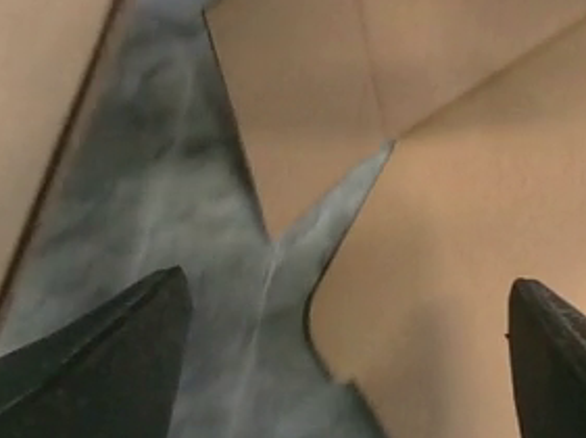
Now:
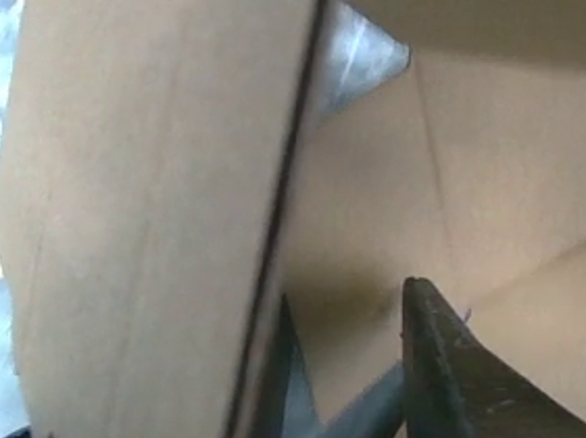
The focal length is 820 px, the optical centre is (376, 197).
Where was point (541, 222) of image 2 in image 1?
[457, 39]
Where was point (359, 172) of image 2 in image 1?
out of view
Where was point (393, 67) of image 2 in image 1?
out of view
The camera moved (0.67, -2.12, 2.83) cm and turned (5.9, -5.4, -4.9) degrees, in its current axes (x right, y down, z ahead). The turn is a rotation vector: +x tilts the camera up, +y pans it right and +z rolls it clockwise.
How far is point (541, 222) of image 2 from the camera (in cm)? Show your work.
In image 1: (457, 39)
Lens distortion: small
Without the rotation = (457, 39) rotated by (-5.9, 5.4, 4.9) degrees = (544, 134)
Parallax in y = 134 - 222 = -88 px
Pixels from centre = 134 - 197 = -63 px
Depth = (focal length * move down - pixels from centre * move ahead) / parallax = (820 * (-2.12) - (-63) * 2.83) / (-88) = (-1738.4 - (-178.29)) / (-88) = -1560.11 / (-88) = 17.7 cm
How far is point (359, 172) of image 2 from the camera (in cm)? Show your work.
In image 1: out of view, so can't triangulate
Depth by eye ~ 16.3 cm
